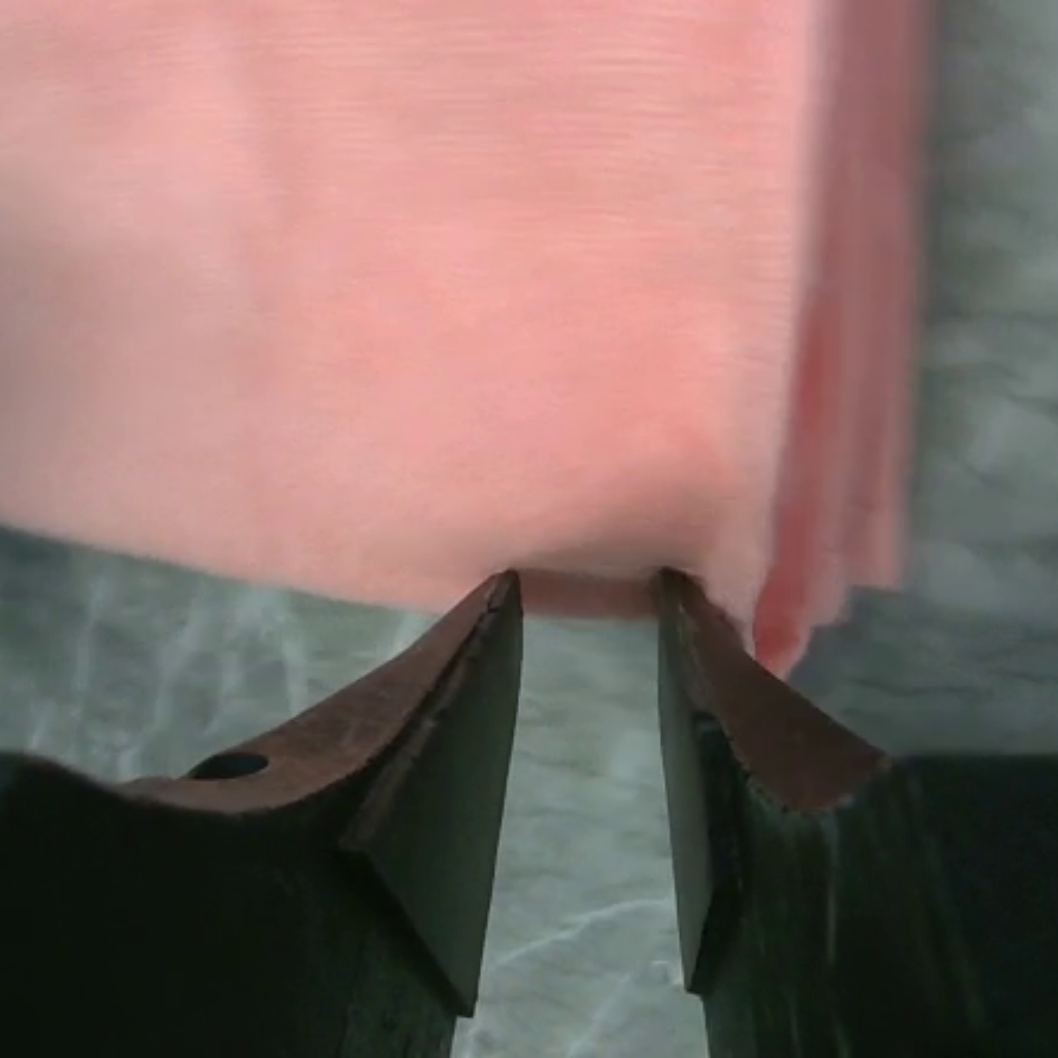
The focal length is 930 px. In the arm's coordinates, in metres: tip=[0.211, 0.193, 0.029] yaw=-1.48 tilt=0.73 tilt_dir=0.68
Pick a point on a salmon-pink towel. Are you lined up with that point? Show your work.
Salmon-pink towel: at (389, 263)
Where the gripper would land, going straight down: (607, 585)
Gap right in the picture ≈ -0.037 m
Gap up in the picture ≈ 0.052 m
Picture right, in the arm's axes = (cos(yaw), sin(yaw)) = (cos(-1.48), sin(-1.48)) = (0.091, -0.996)
Picture up, in the arm's axes = (-sin(yaw), cos(yaw)) = (0.996, 0.091)
Move = gap right × picture right + gap up × picture up = -0.037 × (0.091, -0.996) + 0.052 × (0.996, 0.091) = (0.048, 0.042) m
Target = tip + move = (0.211, 0.193) + (0.048, 0.042) = (0.259, 0.235) m
Length of the move = √(0.048² + 0.042²) = 0.064 m
Lined up (within 0.02 m)? 0.064 ≥ 0.02, so no
